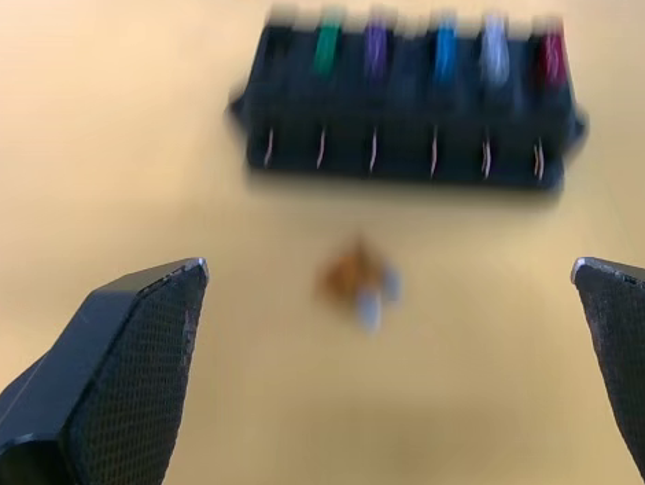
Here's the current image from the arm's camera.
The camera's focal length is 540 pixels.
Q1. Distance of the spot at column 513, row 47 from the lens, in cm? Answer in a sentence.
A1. In this image, the depth of the spot at column 513, row 47 is roughly 15.6 cm.

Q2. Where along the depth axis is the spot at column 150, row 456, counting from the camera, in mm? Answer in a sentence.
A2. The spot at column 150, row 456 appears at a camera distance of 75 mm.

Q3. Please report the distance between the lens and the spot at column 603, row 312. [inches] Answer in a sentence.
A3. Relative to the camera, the spot at column 603, row 312 sits at a depth of 3.6 in.

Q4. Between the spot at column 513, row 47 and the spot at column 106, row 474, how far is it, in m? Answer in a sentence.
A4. As the crow flies, the spot at column 106, row 474 to the spot at column 513, row 47 is 0.149 m.

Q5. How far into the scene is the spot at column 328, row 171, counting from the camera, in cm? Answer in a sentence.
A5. Measured from the camera, the spot at column 328, row 171 is 16.6 cm away.

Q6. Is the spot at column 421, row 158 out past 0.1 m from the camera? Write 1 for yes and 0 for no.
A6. 1

